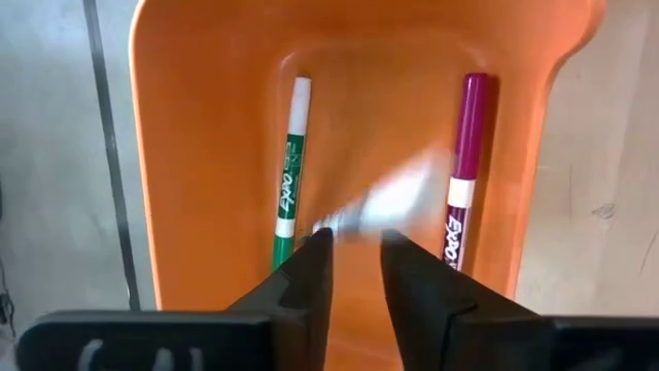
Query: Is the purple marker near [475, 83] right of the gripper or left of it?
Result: right
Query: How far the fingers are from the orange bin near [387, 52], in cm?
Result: 9.7
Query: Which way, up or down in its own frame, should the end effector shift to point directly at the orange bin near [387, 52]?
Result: up
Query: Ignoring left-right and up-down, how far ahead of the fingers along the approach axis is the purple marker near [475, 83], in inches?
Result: 2.0
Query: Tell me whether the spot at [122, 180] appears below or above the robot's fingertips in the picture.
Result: Above.
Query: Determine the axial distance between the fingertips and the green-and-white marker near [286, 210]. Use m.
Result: 0.076
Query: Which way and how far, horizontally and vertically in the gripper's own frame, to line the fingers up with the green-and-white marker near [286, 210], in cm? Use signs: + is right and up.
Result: [-3.6, -2.0]
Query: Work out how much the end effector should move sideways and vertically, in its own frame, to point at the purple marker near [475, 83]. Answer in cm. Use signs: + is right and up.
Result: [5.1, 4.9]
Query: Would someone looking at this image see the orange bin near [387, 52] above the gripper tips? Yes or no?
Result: Yes.
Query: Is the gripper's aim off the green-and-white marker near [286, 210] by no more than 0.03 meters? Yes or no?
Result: No.
